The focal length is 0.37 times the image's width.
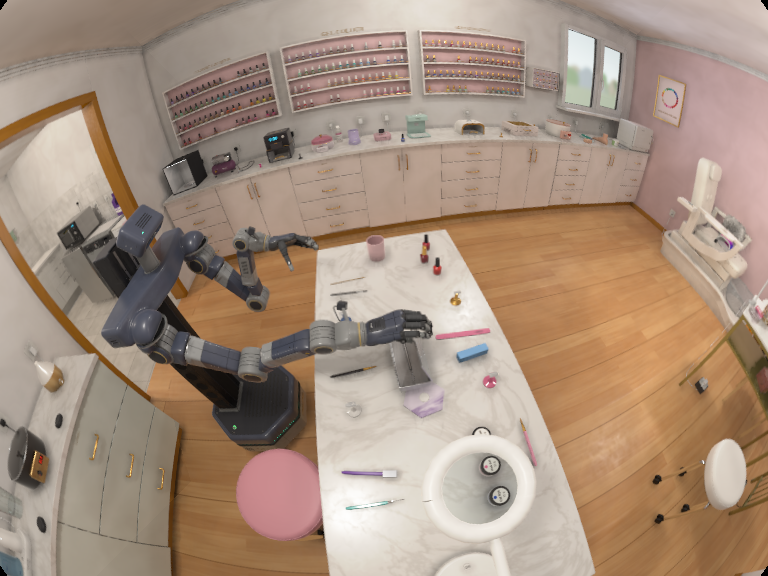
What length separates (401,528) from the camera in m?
0.48

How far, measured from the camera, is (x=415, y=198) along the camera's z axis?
8.255 feet

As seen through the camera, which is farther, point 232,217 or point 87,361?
point 232,217

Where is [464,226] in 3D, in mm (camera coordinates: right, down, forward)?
(794, -607, 2700)

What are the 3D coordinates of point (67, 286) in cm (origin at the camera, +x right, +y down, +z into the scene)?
(-484.1, -2.3, 241.7)

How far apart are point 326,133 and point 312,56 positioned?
78.1cm

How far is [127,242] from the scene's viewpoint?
55.6cm

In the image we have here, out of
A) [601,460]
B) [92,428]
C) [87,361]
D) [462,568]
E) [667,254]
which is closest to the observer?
[462,568]

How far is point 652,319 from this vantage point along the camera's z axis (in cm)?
160.5

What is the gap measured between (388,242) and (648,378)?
1.97m

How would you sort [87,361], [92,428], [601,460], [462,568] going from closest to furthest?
[462,568] < [92,428] < [87,361] < [601,460]

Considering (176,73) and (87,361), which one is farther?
(176,73)

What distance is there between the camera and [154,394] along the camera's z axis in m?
1.57

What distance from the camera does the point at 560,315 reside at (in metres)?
1.79

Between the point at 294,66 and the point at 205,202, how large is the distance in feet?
4.80

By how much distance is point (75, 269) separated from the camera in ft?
6.73

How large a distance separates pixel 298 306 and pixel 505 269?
66.12 inches

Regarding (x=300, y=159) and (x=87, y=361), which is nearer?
(x=87, y=361)

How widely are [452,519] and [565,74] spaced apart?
3.69 meters

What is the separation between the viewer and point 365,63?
1.99 metres

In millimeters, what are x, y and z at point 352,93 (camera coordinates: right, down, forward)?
(-287, -1774, 2179)

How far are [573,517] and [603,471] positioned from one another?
1.03 metres

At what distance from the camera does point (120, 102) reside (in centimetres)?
127.0
